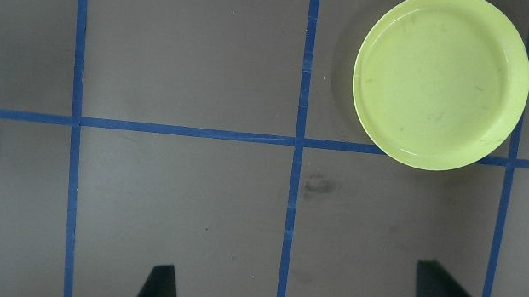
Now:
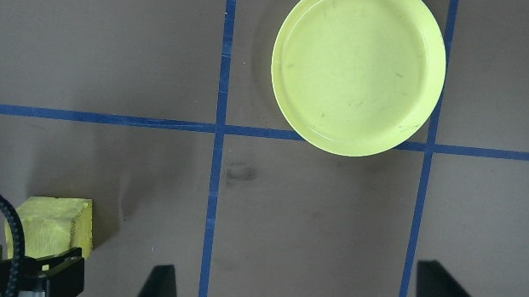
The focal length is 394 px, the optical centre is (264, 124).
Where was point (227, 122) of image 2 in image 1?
[306, 136]
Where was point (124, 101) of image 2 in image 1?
[210, 115]
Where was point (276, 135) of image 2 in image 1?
[355, 149]
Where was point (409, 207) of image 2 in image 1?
[490, 223]
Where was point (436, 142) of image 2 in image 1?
[518, 157]
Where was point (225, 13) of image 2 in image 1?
[306, 30]
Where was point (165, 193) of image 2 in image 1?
[246, 204]
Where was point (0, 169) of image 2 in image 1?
[95, 179]
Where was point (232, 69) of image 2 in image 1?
[312, 84]
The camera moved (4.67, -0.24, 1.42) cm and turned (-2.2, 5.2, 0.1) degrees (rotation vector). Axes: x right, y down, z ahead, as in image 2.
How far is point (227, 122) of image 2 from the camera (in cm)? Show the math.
Match in image 1: (306, 136)
Lens distortion: small
With the camera's turn undone = (306, 136) rotated by (2.2, -5.2, -0.1) degrees = (270, 121)
Parallax in x = 270 - 227 = 43 px
Pixels from centre = 270 - 264 = 6 px
Depth = (focal length · move right - pixels from centre · move ahead) / parallax = (394 · 4.67 - 6 · 1.42) / 43 = (1839.98 - 8.52) / 43 = 1831.46 / 43 = 42.6 cm
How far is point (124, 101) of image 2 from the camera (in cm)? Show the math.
Match in image 1: (210, 115)
Lens distortion: small
With the camera's turn undone = (210, 115) rotated by (2.2, -5.2, -0.1) degrees = (173, 100)
Parallax in x = 173 - 124 = 49 px
Pixels from centre = 173 - 264 = -91 px
Depth = (focal length · move right - pixels from centre · move ahead) / parallax = (394 · 4.67 - (-91) · 1.42) / 49 = (1839.98 - (-129.22)) / 49 = 1969.2 / 49 = 40.2 cm
